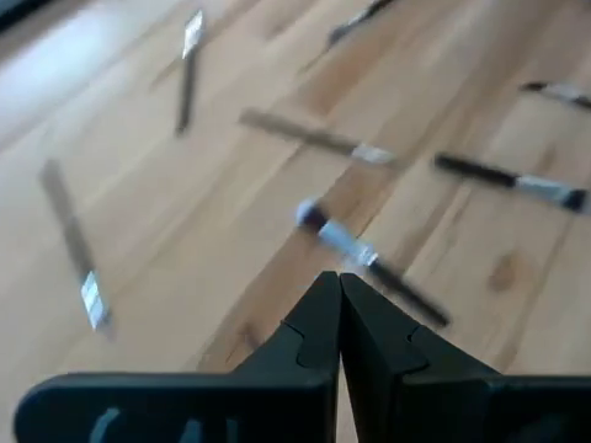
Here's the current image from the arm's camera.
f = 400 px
camera range to the dark-handled brush near (372, 261) (m): 0.309
the point at (211, 59) distance from lens (m): 0.372
the point at (307, 127) distance to camera (m): 0.352
the dark-handled brush near (372, 261) to the point at (92, 345) straight line (m): 0.207
Distance (the point at (429, 353), the point at (378, 92)) (m): 0.346
line length the point at (211, 59) to the point at (437, 223) (m): 0.251
